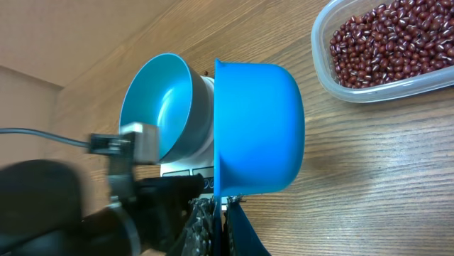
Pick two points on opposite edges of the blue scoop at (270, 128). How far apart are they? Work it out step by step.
Physical span ≈ 3.8 cm
Edge pixels: (214, 128), (304, 128)
Apparent span = 304 - 214 = 90 px
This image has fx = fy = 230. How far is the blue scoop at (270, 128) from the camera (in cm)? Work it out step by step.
Distance = focal length · physical span / apparent span = 230 · 3.8 / 90 = 9.7 cm
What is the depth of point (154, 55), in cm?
55.7
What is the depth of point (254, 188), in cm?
9.8
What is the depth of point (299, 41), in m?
0.33
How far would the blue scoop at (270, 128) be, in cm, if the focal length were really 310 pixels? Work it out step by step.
Distance = focal length · physical span / apparent span = 310 · 3.8 / 90 = 13.1 cm
